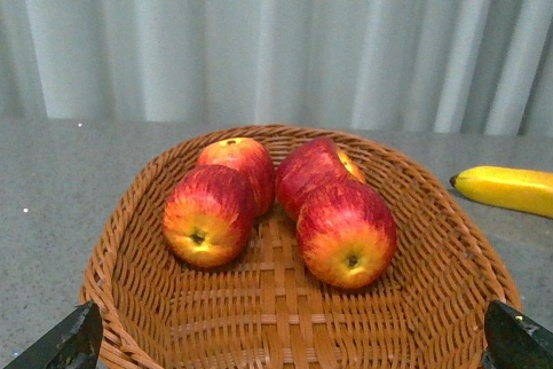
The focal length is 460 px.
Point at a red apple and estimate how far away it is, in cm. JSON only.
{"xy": [246, 155], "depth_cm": 36.2}
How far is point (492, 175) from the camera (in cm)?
44.7
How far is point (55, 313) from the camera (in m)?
0.308
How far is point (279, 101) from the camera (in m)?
0.644
